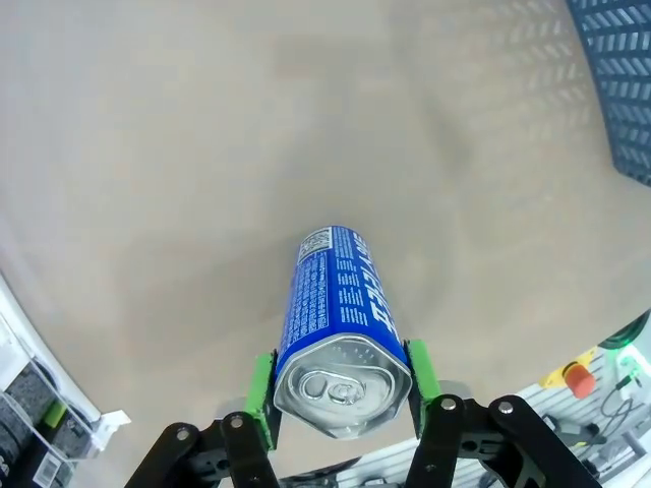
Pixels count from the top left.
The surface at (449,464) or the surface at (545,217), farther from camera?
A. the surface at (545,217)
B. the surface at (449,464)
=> A.
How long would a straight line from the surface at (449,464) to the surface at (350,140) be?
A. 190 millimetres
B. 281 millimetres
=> A.
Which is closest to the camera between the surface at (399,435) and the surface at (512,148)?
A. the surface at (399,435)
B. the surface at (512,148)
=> B.
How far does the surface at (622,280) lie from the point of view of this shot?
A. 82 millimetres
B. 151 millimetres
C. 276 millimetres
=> C.
